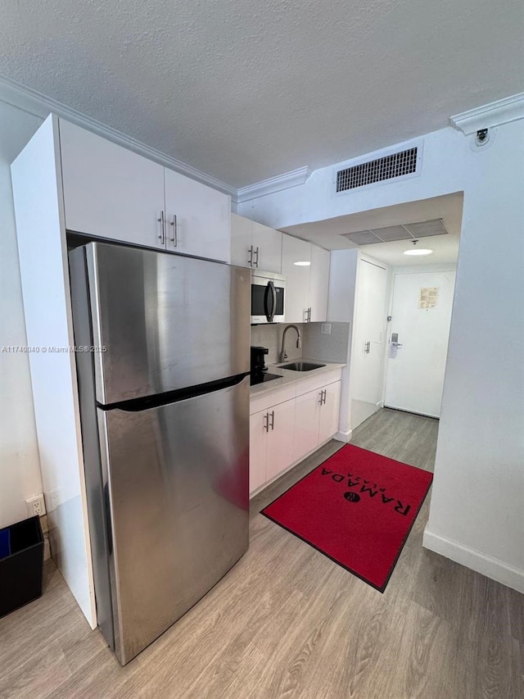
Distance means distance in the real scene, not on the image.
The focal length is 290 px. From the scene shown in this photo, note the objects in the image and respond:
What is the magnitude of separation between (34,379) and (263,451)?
1553mm

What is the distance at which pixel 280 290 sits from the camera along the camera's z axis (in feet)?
8.05

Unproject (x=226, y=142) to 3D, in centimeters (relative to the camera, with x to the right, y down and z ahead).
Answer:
(-22, -128, 176)

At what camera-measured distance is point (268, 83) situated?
4.31 ft

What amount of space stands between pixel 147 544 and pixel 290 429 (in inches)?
57.9

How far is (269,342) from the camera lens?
10.1ft

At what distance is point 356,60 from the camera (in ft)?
3.89

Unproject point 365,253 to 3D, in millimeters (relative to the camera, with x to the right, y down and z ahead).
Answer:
(1178, -1090, 3250)

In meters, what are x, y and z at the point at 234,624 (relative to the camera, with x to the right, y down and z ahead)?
(-0.13, 1.32, 1.38)

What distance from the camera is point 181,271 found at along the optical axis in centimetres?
121

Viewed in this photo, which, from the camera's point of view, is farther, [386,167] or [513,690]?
[386,167]

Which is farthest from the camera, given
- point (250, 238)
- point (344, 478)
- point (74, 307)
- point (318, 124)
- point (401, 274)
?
point (401, 274)

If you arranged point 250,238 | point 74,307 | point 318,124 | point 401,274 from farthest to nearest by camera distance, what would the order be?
point 401,274
point 250,238
point 318,124
point 74,307

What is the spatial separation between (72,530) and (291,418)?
1.64 meters

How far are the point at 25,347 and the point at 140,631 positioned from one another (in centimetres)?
147

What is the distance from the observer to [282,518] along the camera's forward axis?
2.08 meters

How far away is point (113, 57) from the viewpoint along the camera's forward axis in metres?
1.17

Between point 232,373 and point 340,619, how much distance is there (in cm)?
133

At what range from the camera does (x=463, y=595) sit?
155 cm

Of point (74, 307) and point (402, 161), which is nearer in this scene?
point (74, 307)

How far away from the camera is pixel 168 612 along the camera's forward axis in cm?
132

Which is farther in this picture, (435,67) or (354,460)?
(354,460)

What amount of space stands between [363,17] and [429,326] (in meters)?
3.73
